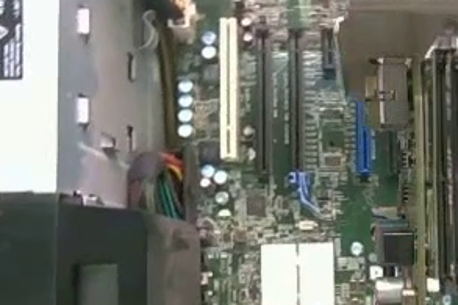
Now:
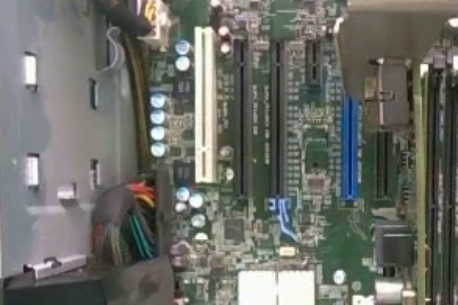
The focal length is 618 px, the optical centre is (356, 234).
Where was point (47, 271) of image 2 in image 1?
[92, 203]
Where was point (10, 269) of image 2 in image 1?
[63, 188]
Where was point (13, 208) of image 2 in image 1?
[67, 136]
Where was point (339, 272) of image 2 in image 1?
[357, 244]
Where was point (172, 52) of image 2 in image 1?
[199, 43]
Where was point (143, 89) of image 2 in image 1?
[171, 76]
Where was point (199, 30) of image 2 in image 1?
[224, 21]
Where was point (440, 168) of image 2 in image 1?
[448, 144]
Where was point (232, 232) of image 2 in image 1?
[253, 208]
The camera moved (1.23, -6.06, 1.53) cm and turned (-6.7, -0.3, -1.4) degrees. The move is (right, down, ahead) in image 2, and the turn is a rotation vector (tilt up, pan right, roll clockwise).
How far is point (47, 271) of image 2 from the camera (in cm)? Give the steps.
Match in image 1: (92, 203)
Lens distortion: small
Without the rotation = (92, 203) rotated by (6.7, 0.3, 1.4) degrees = (94, 123)
Parallax in y = 123 − 271 = -148 px
Pixels from centre = 123 − 234 = -111 px
Depth = (focal length × move down − pixels from centre × move ahead) ÷ parallax = (618 × (-6.06) − (-111) × 1.53) ÷ (-148) = (-3745.08 − (-169.83)) ÷ (-148) = -3575.25 ÷ (-148) = 24.2 cm
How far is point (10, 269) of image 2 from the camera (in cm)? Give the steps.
Match in image 1: (63, 188)
Lens distortion: small
Without the rotation = (63, 188) rotated by (6.7, 0.3, 1.4) degrees = (64, 107)
Parallax in y = 107 − 269 = -162 px
Pixels from centre = 107 − 234 = -127 px
Depth = (focal length × move down − pixels from centre × move ahead) ÷ parallax = (618 × (-6.06) − (-127) × 1.53) ÷ (-162) = (-3745.08 − (-194.31)) ÷ (-162) = -3550.77 ÷ (-162) = 21.9 cm
